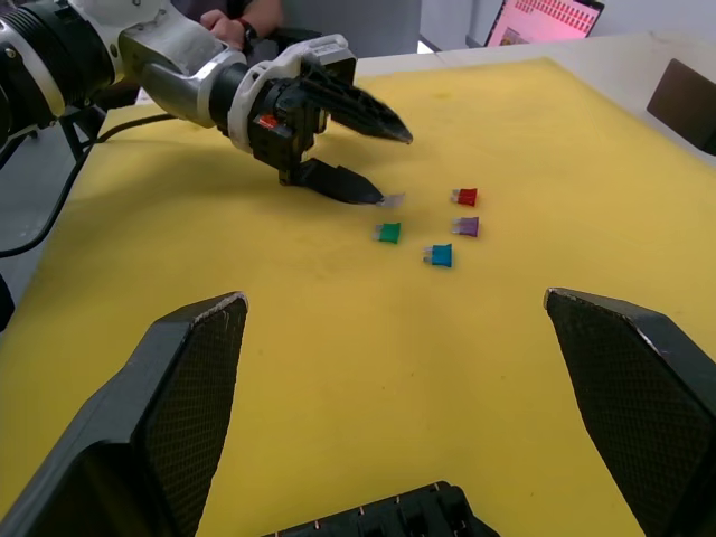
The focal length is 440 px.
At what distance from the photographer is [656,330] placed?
71 mm

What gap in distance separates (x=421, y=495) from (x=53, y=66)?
333 millimetres

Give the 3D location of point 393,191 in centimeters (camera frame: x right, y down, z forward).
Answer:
(2.8, -6.1, 35.1)

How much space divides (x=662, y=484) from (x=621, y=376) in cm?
1.7

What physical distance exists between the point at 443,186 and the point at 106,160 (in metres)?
0.30

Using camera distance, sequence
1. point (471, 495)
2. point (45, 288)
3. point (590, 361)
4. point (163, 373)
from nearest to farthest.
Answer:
point (163, 373), point (590, 361), point (471, 495), point (45, 288)

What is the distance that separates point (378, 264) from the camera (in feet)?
0.94

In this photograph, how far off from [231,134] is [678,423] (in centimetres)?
32.0

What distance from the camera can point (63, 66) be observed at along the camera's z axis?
28.8cm

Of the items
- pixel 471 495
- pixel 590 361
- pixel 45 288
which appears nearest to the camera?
pixel 590 361

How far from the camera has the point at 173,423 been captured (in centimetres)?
6.4

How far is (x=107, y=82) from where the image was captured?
32.5 centimetres

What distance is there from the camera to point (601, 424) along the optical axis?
82 millimetres

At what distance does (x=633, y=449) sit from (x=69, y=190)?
416 millimetres

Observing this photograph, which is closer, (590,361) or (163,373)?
(163,373)

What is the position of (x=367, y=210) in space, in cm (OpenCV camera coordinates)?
(0.7, -4.3, 33.2)

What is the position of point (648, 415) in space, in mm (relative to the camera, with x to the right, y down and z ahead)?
(46, 23, 69)

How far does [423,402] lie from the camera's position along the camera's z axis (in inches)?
8.42

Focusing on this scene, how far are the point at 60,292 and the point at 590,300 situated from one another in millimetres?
301

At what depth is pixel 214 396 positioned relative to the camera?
0.263ft

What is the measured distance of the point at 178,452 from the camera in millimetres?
65

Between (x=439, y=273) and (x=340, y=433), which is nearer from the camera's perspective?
(x=340, y=433)

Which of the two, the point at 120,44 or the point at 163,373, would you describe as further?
the point at 120,44
